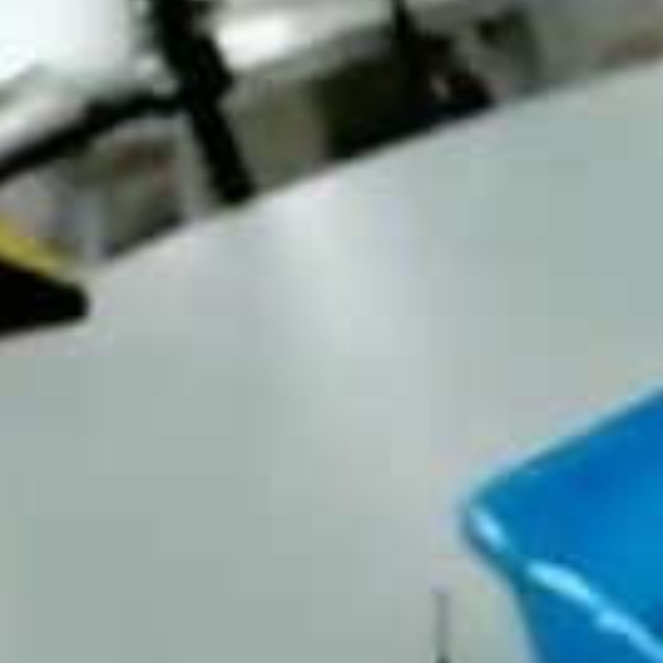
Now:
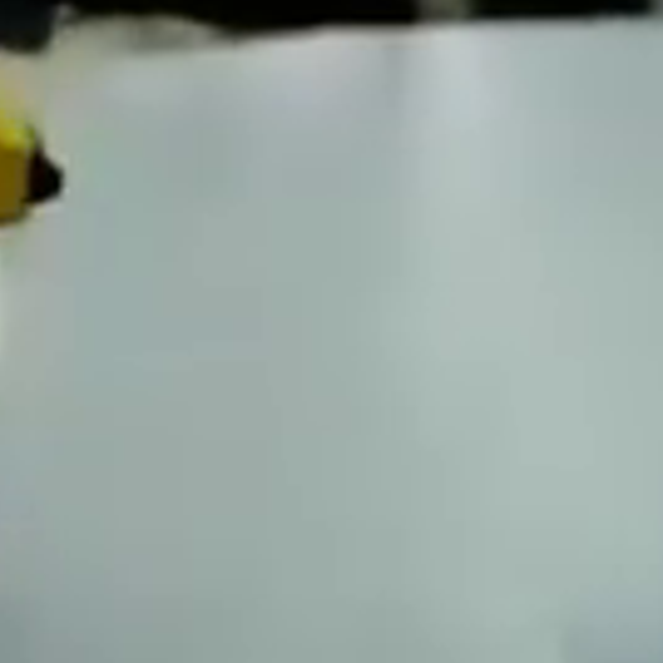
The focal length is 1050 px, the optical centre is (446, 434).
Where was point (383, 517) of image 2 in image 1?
[241, 643]
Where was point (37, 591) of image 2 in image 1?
out of view
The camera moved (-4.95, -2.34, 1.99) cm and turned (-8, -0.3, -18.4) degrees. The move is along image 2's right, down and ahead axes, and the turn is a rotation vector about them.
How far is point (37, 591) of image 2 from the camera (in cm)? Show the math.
In image 1: out of view, so can't triangulate
Depth by eye ≈ 24.7 cm
